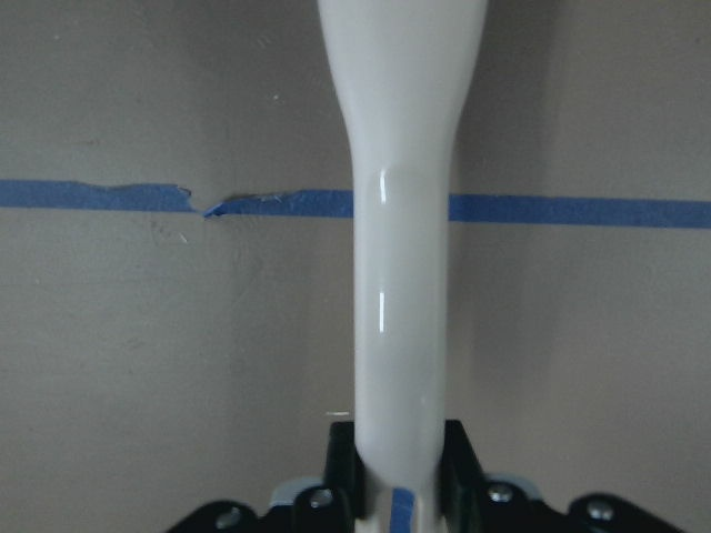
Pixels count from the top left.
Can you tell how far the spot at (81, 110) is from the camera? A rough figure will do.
about 17cm
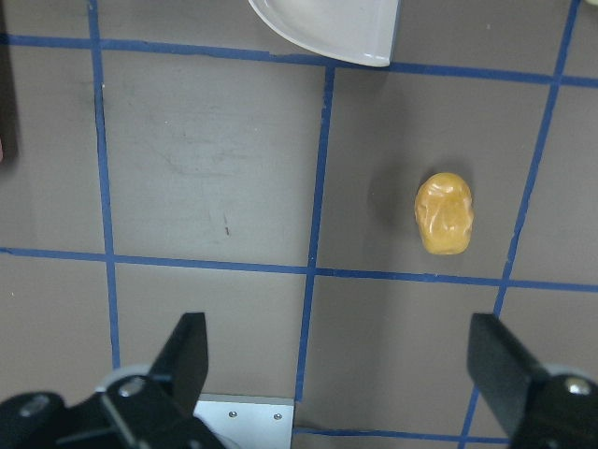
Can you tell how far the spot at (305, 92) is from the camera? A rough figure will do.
about 45cm
